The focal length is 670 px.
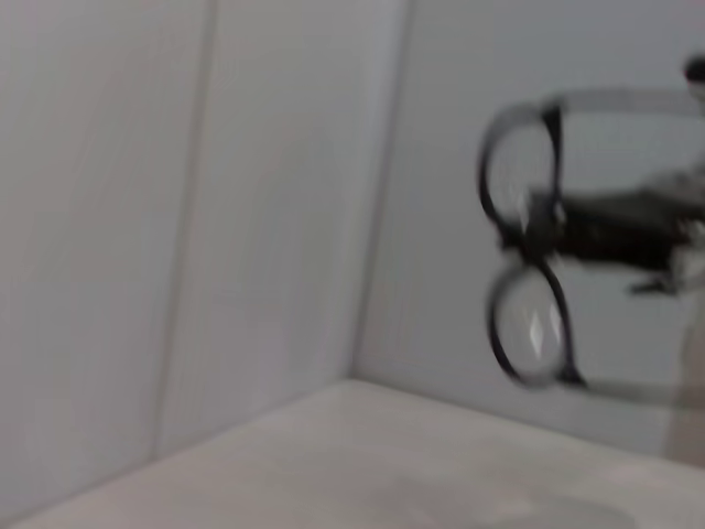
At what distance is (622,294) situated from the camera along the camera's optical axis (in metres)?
0.767

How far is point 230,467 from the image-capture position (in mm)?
580

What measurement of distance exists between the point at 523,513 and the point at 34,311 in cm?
41.8

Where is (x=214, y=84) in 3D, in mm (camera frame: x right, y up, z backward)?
(-105, 147, -539)

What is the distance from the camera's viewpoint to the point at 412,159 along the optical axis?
0.869 meters

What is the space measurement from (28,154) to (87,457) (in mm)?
226

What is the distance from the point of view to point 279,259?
67.9 cm

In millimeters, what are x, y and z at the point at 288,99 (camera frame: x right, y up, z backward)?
(-54, 160, -640)

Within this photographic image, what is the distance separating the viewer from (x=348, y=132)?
0.761 metres

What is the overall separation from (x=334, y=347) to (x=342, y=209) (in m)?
0.175

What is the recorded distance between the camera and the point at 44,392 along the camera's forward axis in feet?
1.463

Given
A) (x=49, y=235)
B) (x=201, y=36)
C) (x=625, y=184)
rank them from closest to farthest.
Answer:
(x=49, y=235)
(x=201, y=36)
(x=625, y=184)

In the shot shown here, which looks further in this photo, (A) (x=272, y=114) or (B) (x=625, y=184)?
(B) (x=625, y=184)

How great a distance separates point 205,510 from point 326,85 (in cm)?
42.8

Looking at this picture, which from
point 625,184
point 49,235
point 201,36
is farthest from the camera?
point 625,184

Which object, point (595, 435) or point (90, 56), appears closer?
point (90, 56)

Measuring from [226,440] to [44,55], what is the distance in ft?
1.254

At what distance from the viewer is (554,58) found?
0.791 m

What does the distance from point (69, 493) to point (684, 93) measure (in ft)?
2.331

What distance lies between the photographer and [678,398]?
2.467 ft

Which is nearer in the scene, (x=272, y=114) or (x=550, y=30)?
(x=272, y=114)

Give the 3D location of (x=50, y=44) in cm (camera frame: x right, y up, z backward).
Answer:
(-17.4, 13.2, -40.0)

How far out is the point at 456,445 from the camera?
711mm
